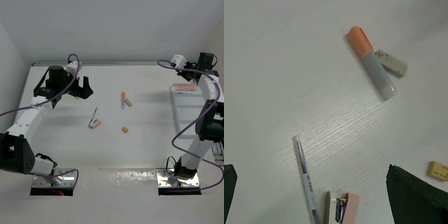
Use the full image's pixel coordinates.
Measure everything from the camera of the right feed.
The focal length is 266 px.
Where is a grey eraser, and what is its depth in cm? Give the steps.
Pixel: (394, 64)
Edges: (375, 56), (406, 72)
Size in the image = √((406 - 375)² + (72 - 56)²) = 35 px
True size ≈ 5.4 cm
Depth = focal length × true size / size in the image = 266 × 5.4 / 35 = 41.0 cm
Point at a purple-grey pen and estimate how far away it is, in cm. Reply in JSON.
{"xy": [306, 186], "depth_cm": 35.4}
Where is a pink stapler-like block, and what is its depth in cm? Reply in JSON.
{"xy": [341, 218], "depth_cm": 34.1}
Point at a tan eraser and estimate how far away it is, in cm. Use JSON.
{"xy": [440, 170], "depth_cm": 39.4}
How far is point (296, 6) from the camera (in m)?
0.39
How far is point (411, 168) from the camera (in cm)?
39.6
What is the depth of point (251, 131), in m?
0.35
